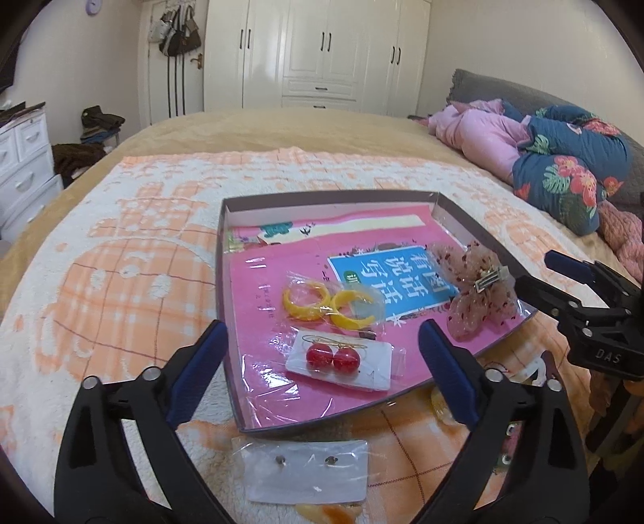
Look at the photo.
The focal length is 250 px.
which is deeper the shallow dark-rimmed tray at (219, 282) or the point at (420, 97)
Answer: The point at (420, 97), it's more distant.
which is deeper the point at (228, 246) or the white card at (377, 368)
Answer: The point at (228, 246), it's more distant.
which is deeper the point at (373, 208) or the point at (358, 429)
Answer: The point at (373, 208), it's more distant.
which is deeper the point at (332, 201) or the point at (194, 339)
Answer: The point at (332, 201), it's more distant.
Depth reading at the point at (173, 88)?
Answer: About 80.1 inches from the camera.
